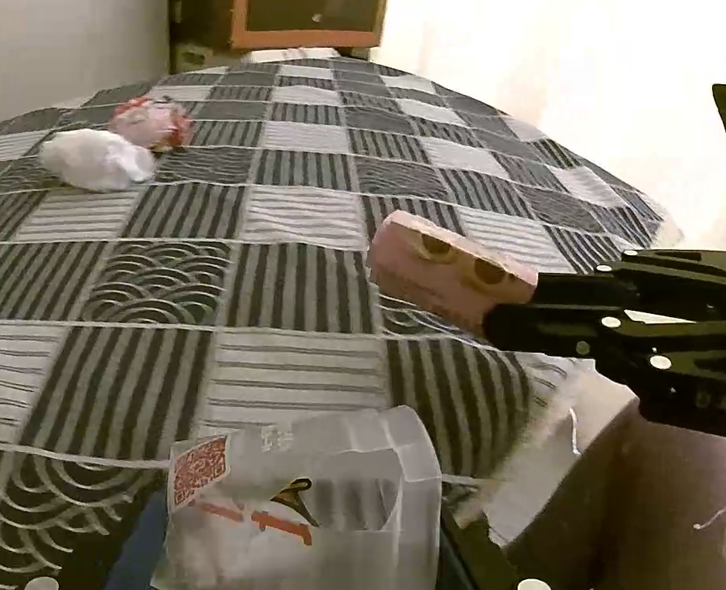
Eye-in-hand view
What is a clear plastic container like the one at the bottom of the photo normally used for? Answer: It is normally used to hold or carry things such as food, drinks or small items.
Please estimate how far the spot at 56,306 lies from the point at 497,239. Answer: 27.9 centimeters
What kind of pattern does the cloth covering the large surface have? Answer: It has a patchwork of squares filled with stripes and curved, wave-like lines.
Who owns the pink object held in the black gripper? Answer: I can't tell who owns it from the photo.
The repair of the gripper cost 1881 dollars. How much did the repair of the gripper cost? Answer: The repair of the gripper cost 1881 dollars.
